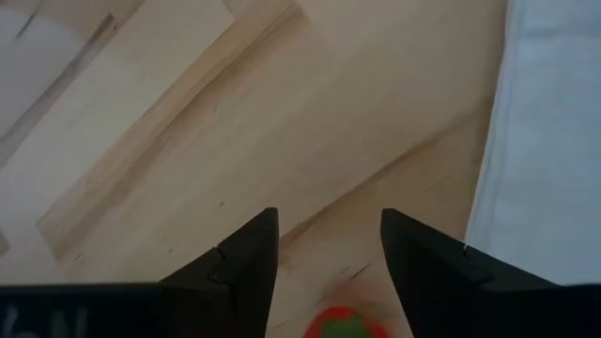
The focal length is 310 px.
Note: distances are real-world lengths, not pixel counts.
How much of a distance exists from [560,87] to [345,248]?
0.10m

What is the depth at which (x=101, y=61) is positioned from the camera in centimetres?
16.1

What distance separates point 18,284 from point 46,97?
4.83 inches

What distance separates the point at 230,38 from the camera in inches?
5.46

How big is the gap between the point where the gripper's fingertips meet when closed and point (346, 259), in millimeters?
32

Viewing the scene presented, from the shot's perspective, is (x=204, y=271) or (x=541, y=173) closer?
(x=204, y=271)

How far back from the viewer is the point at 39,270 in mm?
189

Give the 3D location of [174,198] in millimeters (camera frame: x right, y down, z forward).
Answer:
(-66, 14, 155)

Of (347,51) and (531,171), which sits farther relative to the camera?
(347,51)

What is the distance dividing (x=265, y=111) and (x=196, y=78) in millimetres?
39

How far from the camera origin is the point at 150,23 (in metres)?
0.15

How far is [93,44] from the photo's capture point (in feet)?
0.53

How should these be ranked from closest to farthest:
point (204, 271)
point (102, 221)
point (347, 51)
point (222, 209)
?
point (204, 271), point (347, 51), point (222, 209), point (102, 221)

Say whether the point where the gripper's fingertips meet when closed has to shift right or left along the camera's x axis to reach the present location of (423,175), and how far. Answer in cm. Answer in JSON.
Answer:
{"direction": "right", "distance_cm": 3.8}

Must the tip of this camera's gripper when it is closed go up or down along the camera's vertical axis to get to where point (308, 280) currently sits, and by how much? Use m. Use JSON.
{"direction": "down", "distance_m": 0.031}

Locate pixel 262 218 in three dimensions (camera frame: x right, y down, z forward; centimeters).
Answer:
(-1.3, 1.5, 9.6)

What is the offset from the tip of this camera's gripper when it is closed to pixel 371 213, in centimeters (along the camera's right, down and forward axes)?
(1.9, -0.1, 1.8)

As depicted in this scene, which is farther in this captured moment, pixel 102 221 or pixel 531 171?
pixel 102 221

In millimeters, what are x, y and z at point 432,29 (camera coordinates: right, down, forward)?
(49, -54, 115)

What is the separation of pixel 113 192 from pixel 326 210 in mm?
119

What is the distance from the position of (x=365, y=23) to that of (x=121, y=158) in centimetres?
13.9

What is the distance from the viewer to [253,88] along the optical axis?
13.8 centimetres

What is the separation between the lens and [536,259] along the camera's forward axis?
0.11 m

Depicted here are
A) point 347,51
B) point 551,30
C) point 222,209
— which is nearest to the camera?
point 551,30

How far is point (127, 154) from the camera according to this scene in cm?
16.1

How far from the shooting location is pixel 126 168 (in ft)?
0.53

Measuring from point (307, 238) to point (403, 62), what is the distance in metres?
0.08
